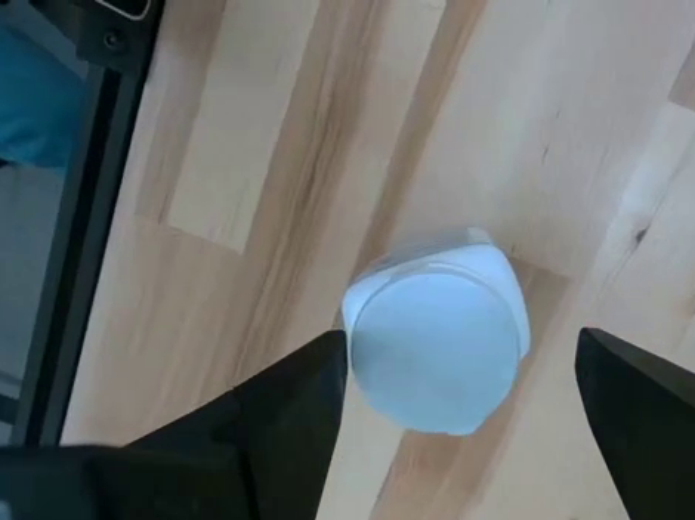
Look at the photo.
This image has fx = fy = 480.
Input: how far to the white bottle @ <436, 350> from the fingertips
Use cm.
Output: 0.7 centimetres in a straight line.
